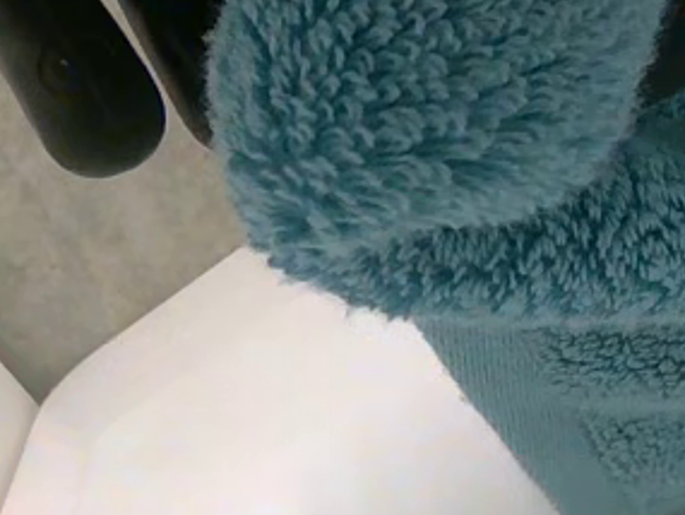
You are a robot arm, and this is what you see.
Estimate depth: the spot at pixel (x=243, y=400).
=> about 490 mm
What depth does the camera see the spot at pixel (x=188, y=333) at?
=> about 605 mm
Is the spot at pixel (x=123, y=395) or is the spot at pixel (x=299, y=391) the farther one from the camera?
=> the spot at pixel (x=123, y=395)
